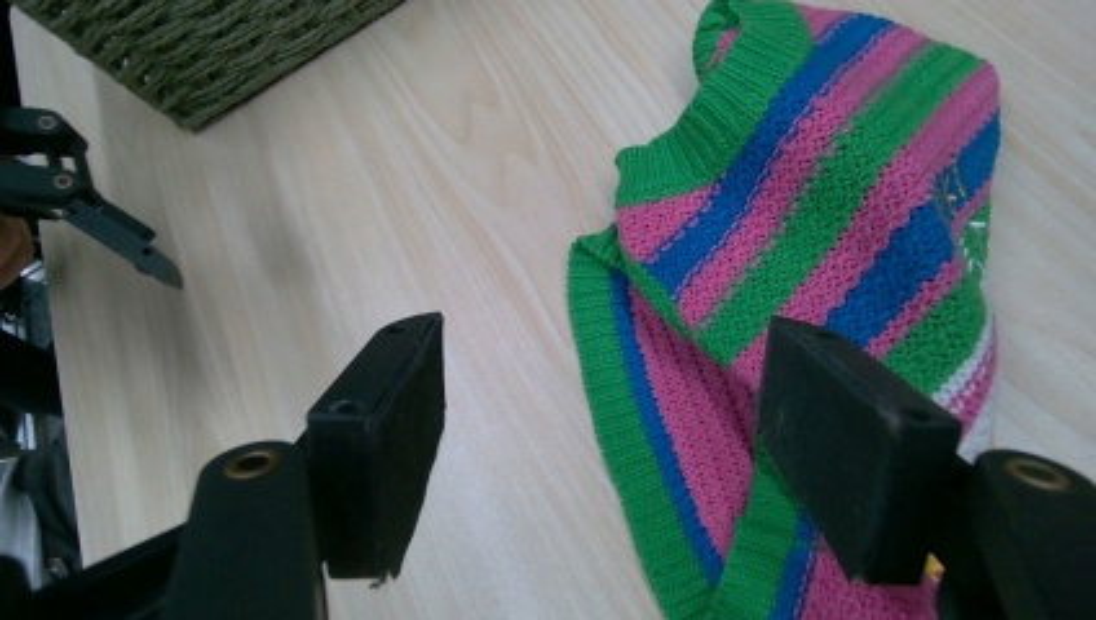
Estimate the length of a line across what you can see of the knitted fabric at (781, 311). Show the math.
Real span ≈ 12.9 cm
Opposite edges: (568, 304), (989, 318)
Span in the image = √((989 - 568)² + (318 - 304)²) = 421 px
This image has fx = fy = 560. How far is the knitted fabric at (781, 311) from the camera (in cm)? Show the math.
Depth = focal length × real span / span in the image = 560 × 12.9 / 421 = 17.2 cm
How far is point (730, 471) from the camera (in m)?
0.186
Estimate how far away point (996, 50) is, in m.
0.210
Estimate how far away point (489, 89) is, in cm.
26.9
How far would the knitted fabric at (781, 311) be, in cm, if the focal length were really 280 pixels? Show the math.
Depth = focal length × real span / span in the image = 280 × 12.9 / 421 = 8.6 cm
